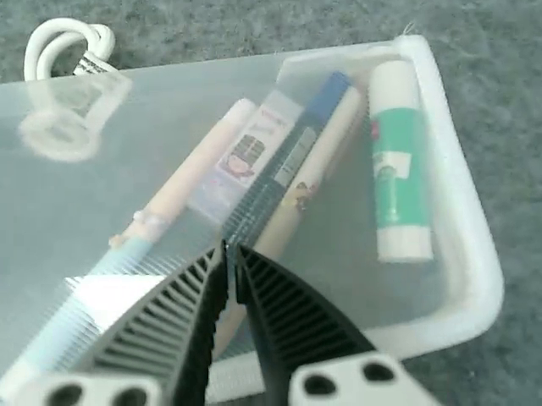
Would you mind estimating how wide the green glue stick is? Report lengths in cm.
About 1.9 centimetres across.
